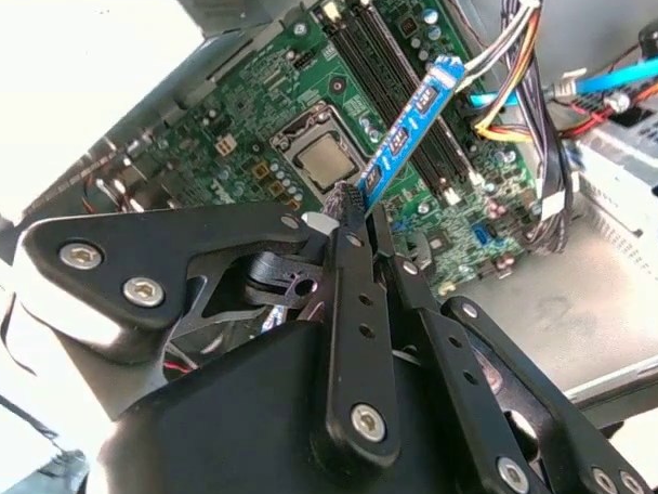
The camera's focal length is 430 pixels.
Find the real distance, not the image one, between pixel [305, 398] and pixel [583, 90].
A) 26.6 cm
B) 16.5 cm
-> A
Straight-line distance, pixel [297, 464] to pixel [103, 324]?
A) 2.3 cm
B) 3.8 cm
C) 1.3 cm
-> B
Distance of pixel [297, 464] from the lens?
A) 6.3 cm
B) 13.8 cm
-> A
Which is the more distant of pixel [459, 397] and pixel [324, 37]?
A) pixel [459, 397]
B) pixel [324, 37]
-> B
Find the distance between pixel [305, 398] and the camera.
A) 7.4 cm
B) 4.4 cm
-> A
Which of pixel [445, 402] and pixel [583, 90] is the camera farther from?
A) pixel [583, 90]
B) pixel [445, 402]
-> A
